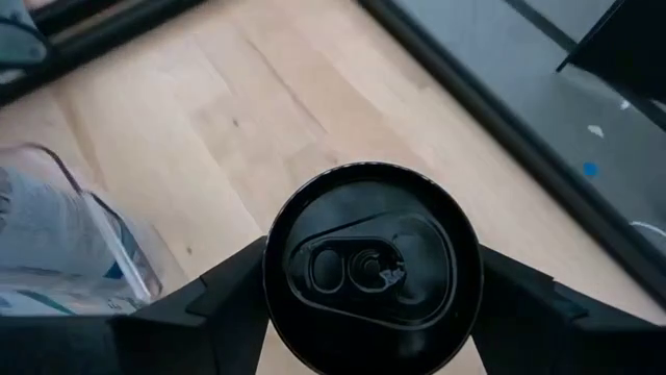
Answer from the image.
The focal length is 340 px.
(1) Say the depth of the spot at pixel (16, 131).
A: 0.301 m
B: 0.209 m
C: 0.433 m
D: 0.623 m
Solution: A
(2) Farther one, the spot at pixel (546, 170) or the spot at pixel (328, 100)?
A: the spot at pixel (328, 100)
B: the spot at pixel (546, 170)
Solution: A
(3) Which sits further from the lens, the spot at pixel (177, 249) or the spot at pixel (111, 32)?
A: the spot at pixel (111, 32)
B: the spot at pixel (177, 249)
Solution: A
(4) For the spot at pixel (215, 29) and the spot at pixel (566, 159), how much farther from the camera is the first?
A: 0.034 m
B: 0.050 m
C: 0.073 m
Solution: C
